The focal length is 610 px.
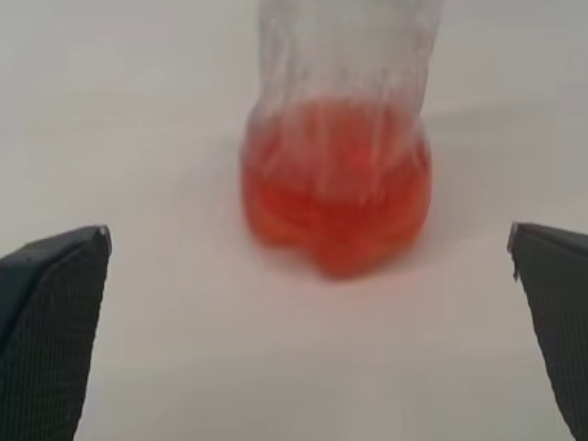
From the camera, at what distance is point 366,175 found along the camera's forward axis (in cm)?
18.6

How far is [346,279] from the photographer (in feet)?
0.668

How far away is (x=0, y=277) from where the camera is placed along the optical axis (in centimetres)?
7.2

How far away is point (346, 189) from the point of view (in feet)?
0.612

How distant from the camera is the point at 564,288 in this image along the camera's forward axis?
3.50 inches

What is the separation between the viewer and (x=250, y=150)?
20.6 cm

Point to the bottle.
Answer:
(354, 51)

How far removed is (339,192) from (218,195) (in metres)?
0.068

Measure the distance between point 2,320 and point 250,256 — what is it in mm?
150

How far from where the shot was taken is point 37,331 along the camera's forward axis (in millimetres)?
70

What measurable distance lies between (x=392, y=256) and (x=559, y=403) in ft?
0.397

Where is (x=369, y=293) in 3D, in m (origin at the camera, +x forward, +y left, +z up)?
(0.199, -0.024, -0.023)

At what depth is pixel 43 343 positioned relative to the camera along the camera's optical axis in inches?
2.83

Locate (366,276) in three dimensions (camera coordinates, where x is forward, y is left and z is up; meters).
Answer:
(0.205, -0.024, -0.019)
